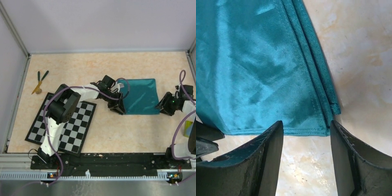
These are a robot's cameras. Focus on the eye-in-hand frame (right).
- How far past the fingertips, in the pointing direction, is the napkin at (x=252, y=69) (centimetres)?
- Approximately 6.0 centimetres.
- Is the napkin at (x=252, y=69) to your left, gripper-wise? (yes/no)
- Yes.
